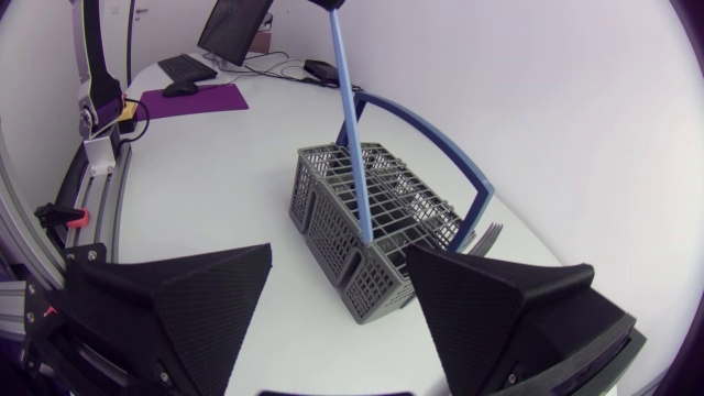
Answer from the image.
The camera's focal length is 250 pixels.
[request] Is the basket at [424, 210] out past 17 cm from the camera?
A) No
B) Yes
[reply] B) Yes
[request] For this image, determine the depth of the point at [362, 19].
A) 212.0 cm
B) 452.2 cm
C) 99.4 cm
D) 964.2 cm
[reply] C) 99.4 cm
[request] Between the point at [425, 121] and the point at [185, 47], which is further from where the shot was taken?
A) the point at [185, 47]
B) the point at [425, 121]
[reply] A) the point at [185, 47]
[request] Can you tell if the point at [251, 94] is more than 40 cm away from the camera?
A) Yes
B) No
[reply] A) Yes
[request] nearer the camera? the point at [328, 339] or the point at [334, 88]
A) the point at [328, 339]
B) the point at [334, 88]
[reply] A) the point at [328, 339]
